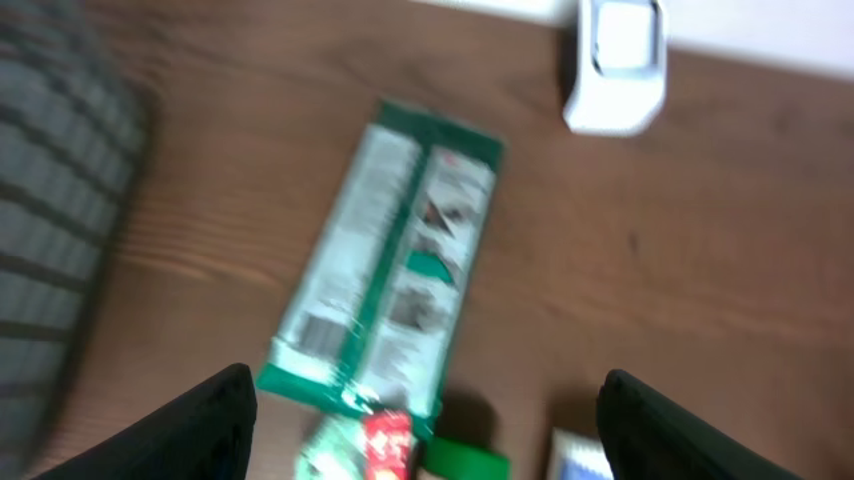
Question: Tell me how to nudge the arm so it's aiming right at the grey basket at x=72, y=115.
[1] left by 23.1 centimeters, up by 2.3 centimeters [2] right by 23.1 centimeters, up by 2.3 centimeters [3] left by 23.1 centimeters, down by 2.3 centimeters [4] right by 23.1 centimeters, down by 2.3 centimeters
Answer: 1

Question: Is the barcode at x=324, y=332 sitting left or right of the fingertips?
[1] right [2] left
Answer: 2

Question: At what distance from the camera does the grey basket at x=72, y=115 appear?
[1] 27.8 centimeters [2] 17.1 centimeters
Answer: 1

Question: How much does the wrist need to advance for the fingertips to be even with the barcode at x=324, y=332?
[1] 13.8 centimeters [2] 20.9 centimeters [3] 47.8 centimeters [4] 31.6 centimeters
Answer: 2

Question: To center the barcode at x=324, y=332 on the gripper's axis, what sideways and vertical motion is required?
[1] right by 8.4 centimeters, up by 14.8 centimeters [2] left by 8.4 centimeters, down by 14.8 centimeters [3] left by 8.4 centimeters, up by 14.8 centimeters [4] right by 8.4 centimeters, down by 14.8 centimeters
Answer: 2

